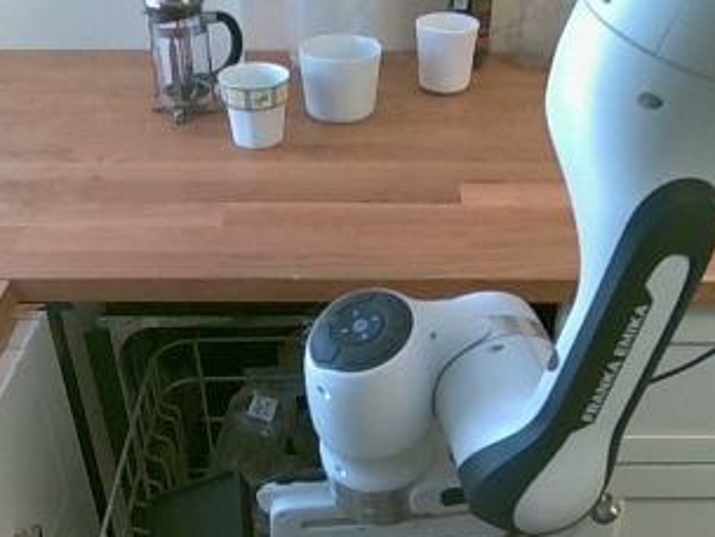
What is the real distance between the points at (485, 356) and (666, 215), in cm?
16.4
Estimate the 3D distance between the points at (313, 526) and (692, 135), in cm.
41.6
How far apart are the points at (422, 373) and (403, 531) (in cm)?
19.1
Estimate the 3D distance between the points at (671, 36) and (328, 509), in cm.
41.6
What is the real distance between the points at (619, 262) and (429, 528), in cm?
32.0
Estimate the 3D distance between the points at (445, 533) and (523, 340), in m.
0.206
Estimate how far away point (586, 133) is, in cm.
49.8
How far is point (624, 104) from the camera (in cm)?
47.9
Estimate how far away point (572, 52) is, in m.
0.498
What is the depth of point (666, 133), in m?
0.476
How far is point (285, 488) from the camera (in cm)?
72.7
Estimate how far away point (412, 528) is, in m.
0.746
